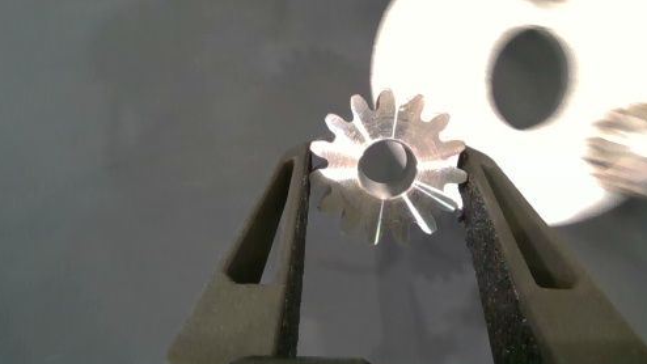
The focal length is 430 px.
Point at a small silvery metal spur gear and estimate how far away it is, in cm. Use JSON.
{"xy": [379, 203], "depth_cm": 11.3}
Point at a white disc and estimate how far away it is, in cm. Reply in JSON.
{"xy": [457, 12], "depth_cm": 19.6}
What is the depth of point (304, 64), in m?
0.207
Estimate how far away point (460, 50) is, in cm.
19.8
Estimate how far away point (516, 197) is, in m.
0.098
